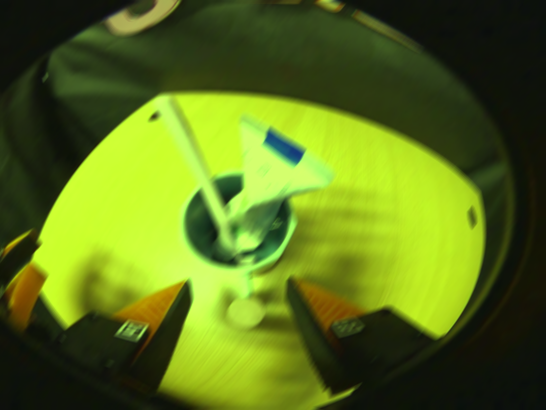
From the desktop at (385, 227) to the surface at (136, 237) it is 0.400m.
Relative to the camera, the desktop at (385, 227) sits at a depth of 0.252m.
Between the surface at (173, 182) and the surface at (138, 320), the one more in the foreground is the surface at (138, 320).
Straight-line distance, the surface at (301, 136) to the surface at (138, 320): 0.389m.
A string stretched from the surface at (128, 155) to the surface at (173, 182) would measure 0.196m.
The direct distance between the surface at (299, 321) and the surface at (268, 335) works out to 0.126m.
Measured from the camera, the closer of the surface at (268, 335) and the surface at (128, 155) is the surface at (268, 335).
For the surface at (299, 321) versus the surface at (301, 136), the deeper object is the surface at (301, 136).
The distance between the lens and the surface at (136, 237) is 0.237m.
